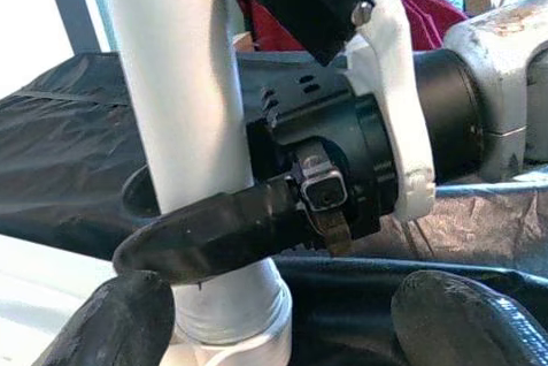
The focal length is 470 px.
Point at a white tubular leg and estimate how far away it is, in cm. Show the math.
Position in the image: (381, 53)
Edges: (371, 13), (408, 220)
Size in the image = sqrt((408 - 371)**2 + (220 - 13)**2) = 210 px
Physical size ~ 6.3 cm
Distance from the camera = focal length * physical size / size in the image = 470 * 6.3 / 210 = 14.1 cm
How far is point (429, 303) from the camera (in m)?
0.089
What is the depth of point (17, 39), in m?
0.626
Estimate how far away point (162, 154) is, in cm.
16.4
